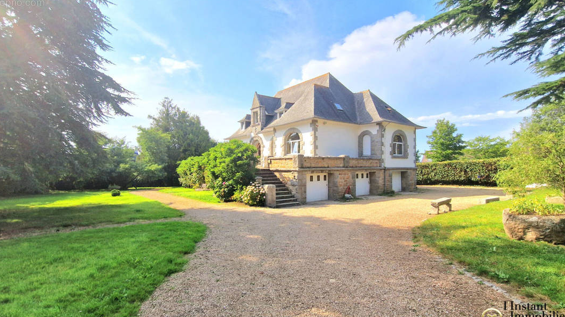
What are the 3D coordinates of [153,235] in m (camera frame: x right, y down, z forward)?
(-3.12, 1.87, 5.67)

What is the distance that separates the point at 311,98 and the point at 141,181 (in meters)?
18.2

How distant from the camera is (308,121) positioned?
16146 mm

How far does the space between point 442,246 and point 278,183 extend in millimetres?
8502

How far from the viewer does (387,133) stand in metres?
17.4

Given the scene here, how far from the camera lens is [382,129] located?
17104mm

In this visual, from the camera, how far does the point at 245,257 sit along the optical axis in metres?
4.69

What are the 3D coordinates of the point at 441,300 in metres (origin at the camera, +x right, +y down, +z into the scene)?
(2.07, 1.85, 3.21)

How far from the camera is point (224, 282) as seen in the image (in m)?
3.60

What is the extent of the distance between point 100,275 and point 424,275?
508 centimetres

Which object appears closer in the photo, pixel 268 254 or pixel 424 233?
pixel 268 254

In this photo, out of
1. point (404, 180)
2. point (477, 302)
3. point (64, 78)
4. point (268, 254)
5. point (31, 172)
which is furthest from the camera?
point (404, 180)

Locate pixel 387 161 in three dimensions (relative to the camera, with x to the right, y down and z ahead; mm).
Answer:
(7214, 257, 17127)

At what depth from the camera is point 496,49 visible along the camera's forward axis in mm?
6298

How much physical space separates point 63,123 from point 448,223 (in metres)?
13.7

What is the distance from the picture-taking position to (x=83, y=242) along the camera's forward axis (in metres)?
5.17

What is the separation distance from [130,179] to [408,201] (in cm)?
2261

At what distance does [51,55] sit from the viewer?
28.8 ft

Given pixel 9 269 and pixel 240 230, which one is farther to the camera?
pixel 240 230

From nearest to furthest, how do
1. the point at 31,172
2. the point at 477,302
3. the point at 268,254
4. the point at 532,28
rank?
the point at 477,302
the point at 268,254
the point at 532,28
the point at 31,172

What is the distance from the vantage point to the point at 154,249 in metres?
4.73

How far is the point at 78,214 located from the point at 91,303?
7661mm
